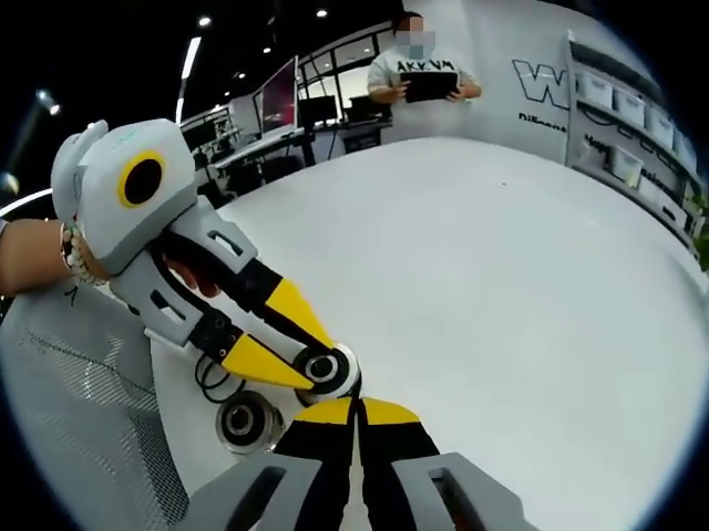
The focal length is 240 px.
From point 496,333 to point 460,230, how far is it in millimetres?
142

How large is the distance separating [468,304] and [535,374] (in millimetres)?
79

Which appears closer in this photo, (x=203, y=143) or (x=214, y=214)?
(x=214, y=214)

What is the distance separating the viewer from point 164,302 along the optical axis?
93 mm

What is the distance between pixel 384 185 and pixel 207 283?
331 mm

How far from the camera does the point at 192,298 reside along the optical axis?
0.104m

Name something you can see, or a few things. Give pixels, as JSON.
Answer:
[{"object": "loose rings", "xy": [209, 382]}]

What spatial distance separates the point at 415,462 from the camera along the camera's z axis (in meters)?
0.053

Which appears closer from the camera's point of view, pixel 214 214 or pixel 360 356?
pixel 214 214

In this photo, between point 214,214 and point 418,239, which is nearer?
point 214,214

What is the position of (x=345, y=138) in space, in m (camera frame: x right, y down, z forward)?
(-0.107, -1.239, 1.772)

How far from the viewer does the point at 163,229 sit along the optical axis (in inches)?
3.99

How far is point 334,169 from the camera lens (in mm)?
513

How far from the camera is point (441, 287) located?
19.0cm

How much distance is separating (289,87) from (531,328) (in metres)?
0.730

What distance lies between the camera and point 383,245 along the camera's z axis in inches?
9.66

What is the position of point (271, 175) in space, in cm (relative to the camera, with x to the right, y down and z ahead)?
(-88.4, -109.6, 214.2)

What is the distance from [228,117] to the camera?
3596mm
